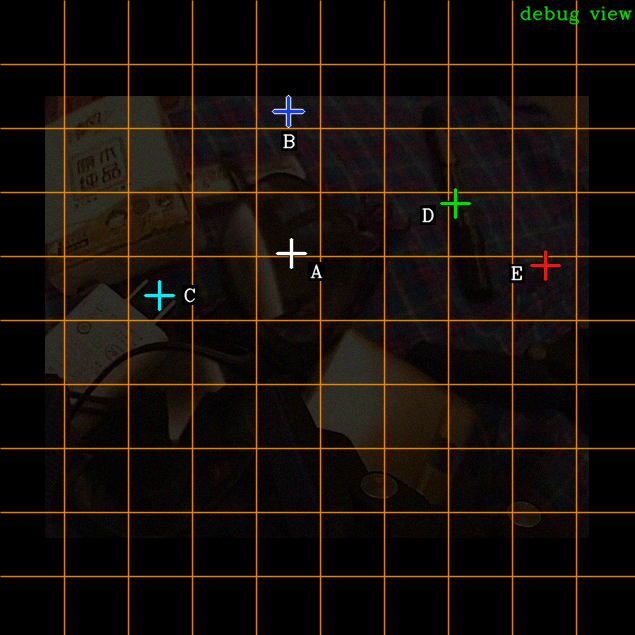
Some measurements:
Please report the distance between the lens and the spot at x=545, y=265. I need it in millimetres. 263 millimeters
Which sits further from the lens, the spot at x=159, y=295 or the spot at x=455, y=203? The spot at x=455, y=203
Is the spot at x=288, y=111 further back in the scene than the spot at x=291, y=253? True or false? True
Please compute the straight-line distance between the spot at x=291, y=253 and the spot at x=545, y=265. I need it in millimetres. 172 millimeters
